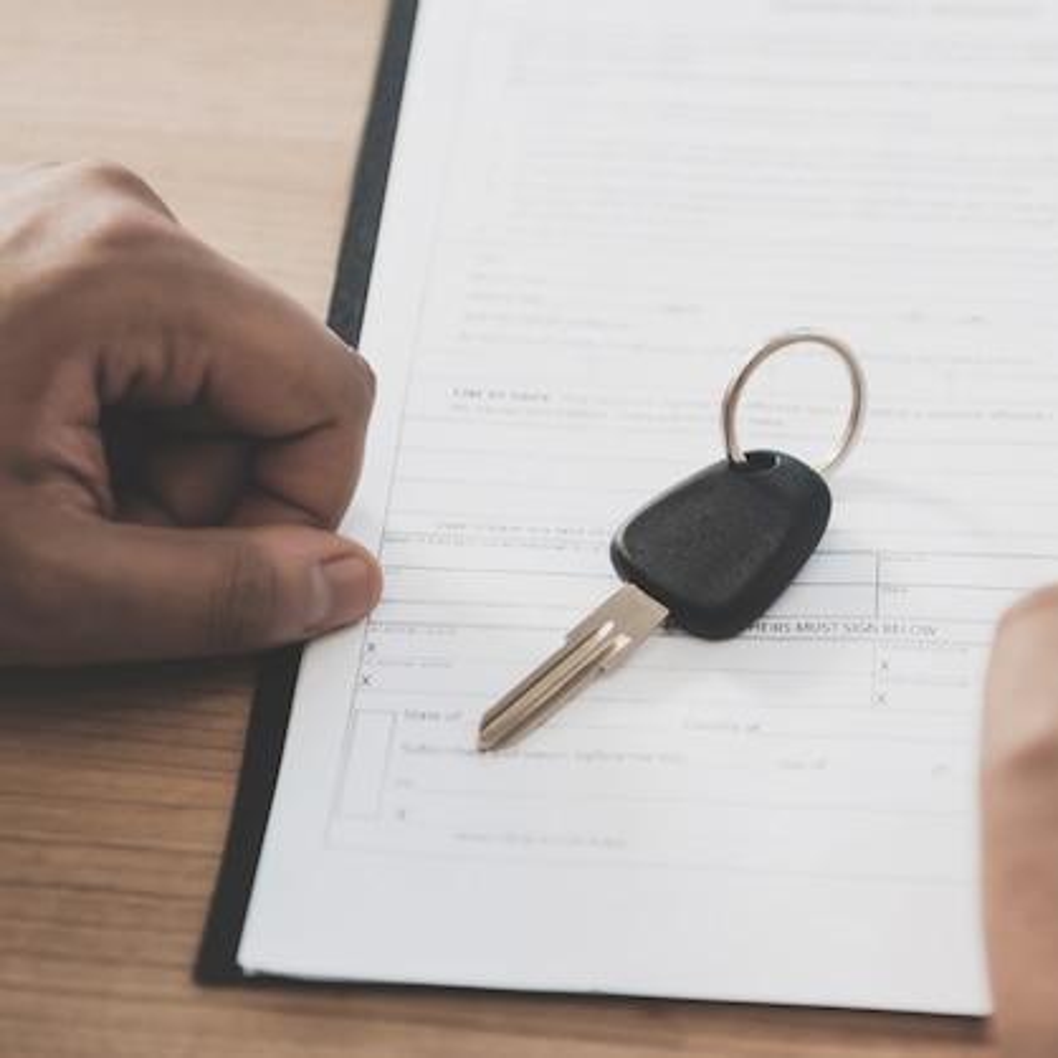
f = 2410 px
Measure the width of the car key from the image. Use cm. Round it. Number only. Answer: 3
Please, the length of the car key in cm? Round it. Number only. Answer: 10
Width of the key ring at (x=770, y=353) please. Use cm. Round it. Number only. Answer: 3
what depth is the car key at
Use cm. Round it. Number only. Answer: 46
Between the car key at (x=692, y=560) and the key ring at (x=770, y=353), how far is it in cm? Round it. Number only. Answer: 4
